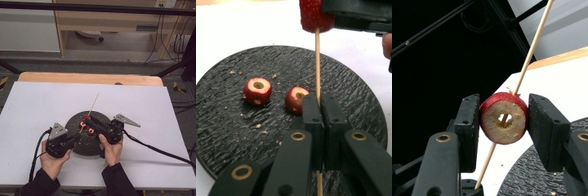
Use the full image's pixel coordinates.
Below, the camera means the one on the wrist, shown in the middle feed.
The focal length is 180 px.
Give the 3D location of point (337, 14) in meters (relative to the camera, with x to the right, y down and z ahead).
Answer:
(0.023, -0.044, 0.091)

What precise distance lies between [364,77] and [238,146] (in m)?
0.219

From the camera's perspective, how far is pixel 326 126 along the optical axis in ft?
0.244

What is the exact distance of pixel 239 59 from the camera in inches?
8.99

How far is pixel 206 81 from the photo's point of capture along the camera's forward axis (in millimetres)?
193

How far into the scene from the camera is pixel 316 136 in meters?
0.073

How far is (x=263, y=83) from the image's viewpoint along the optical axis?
0.196 metres

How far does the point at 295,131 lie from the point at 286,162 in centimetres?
1.8

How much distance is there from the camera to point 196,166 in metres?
0.156

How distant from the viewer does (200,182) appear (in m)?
0.148

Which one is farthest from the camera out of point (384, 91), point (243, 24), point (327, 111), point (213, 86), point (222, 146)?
point (243, 24)

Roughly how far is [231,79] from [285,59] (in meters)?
0.081

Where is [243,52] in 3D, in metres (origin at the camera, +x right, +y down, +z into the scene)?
(-0.067, -0.060, 0.236)

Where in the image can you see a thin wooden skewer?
(317, 65)

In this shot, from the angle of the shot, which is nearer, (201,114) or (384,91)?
(201,114)

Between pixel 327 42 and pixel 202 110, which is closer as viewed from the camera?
pixel 202 110

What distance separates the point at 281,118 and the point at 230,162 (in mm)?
67

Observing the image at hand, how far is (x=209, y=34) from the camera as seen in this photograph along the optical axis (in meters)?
0.287

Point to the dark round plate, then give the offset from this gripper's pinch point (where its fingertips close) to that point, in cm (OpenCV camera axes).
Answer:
(229, 135), offset (-7.3, 2.7, 5.1)
